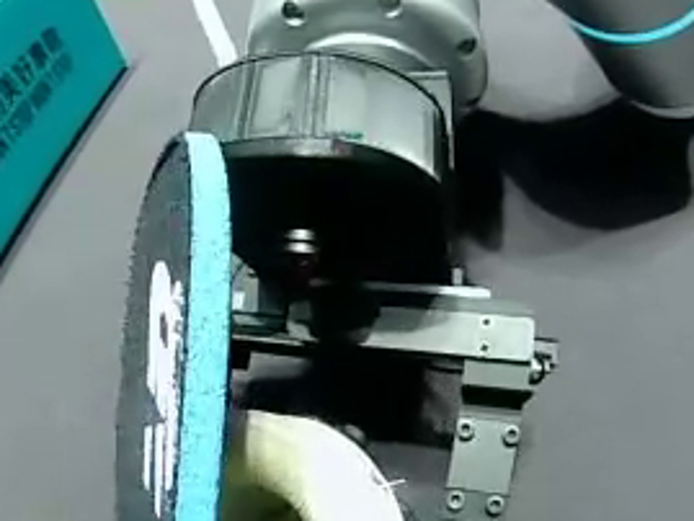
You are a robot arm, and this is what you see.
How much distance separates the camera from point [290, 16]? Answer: ~18.1 cm
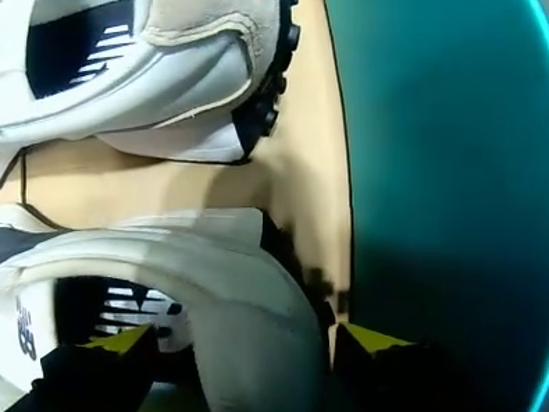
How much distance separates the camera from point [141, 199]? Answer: ~15.3 cm
